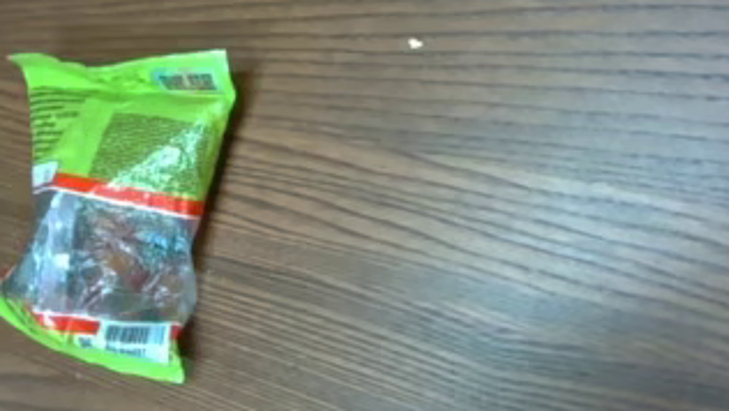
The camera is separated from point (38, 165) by 40.4 cm.
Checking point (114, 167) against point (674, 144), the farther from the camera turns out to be point (114, 167).
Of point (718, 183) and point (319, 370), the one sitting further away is point (319, 370).
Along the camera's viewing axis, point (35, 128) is 41.2 cm out.
